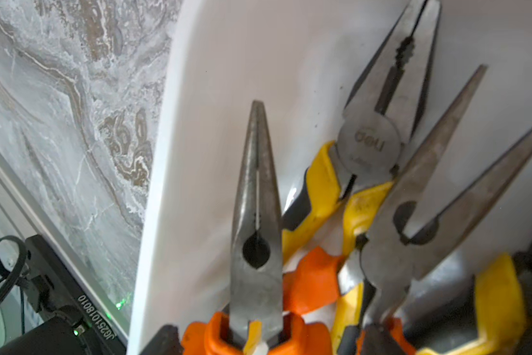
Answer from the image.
TCP advance needed to reach the pliers at (217, 339):
1.0 centimetres
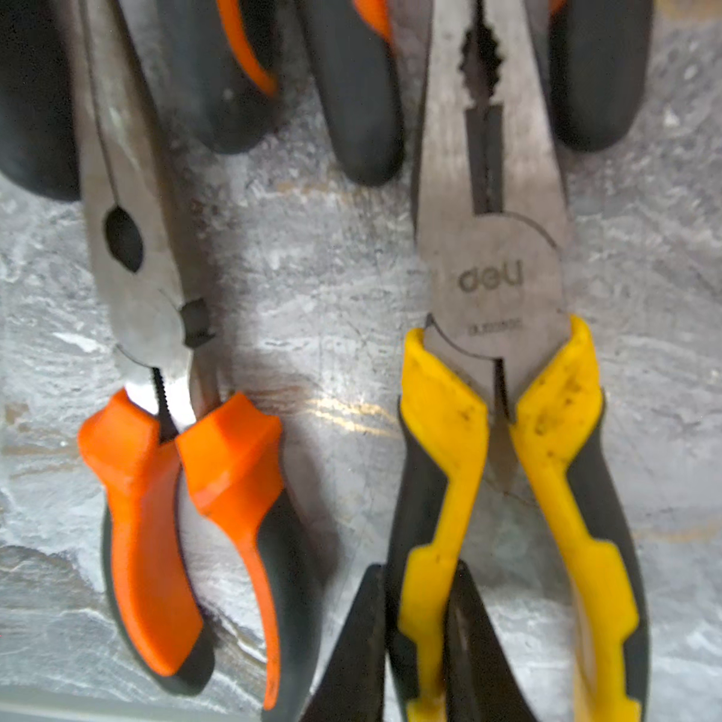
TCP advance needed to reach the inner pliers at (166, 425):
0.9 centimetres
